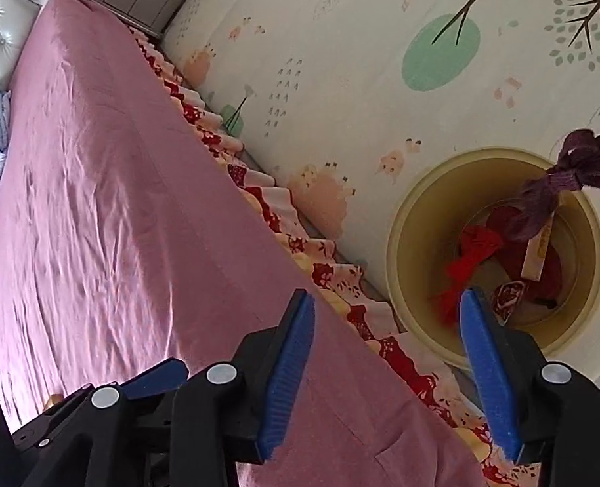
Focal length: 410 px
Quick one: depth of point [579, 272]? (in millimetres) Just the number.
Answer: 547
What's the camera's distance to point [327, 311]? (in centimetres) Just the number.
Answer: 54
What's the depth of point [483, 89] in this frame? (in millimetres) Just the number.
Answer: 707
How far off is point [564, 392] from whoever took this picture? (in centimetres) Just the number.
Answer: 6
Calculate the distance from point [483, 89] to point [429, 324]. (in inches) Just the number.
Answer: 20
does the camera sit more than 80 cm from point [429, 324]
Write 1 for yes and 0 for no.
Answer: 0
